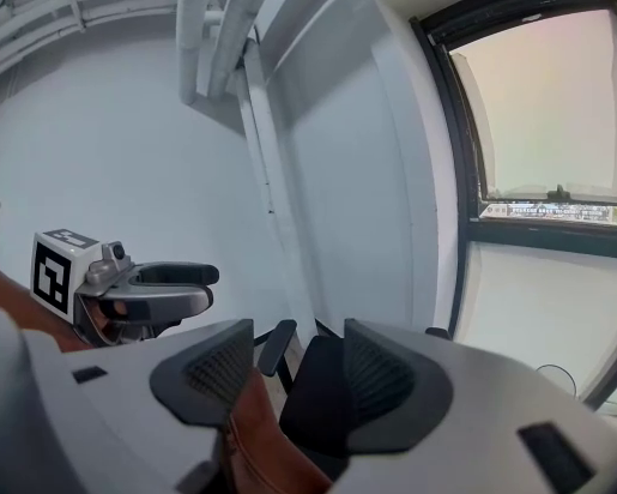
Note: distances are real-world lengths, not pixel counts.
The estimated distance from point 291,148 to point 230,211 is 60.0cm.
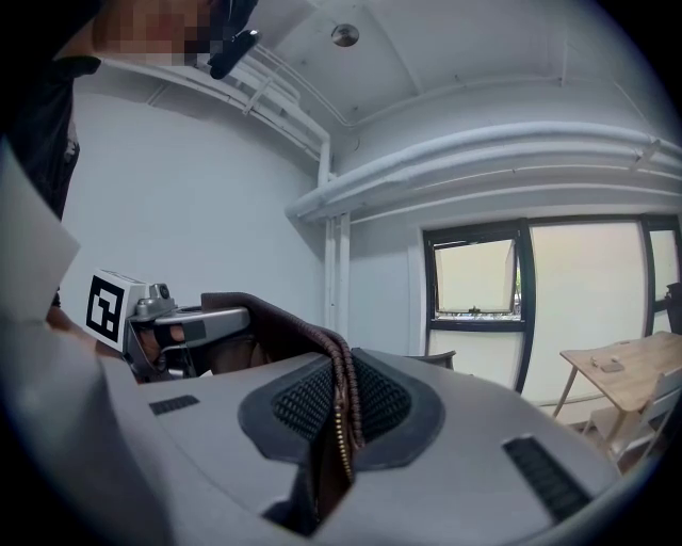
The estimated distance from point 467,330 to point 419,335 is 48.4cm.
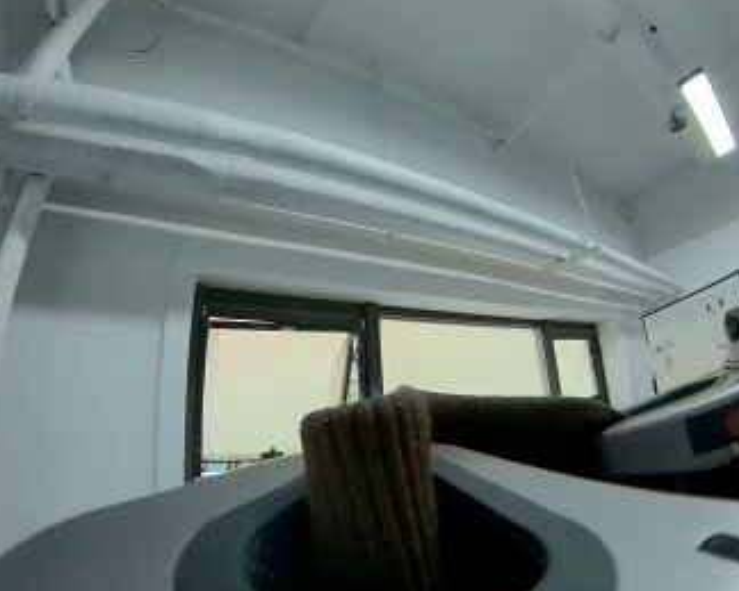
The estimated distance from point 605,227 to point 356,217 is 310.7cm.
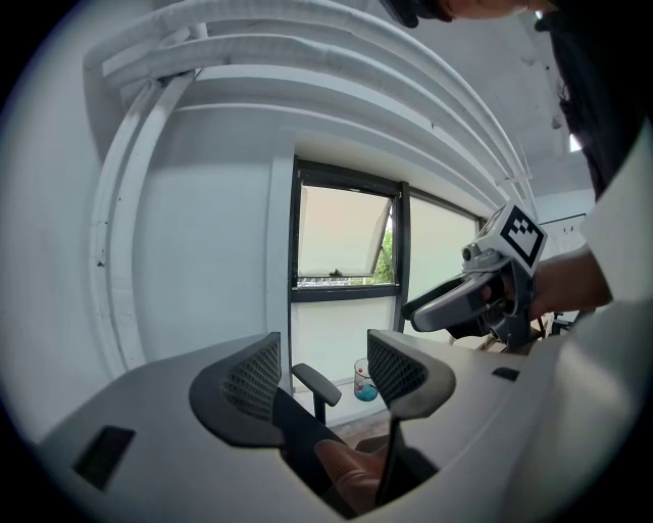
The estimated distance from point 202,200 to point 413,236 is 154.1cm.
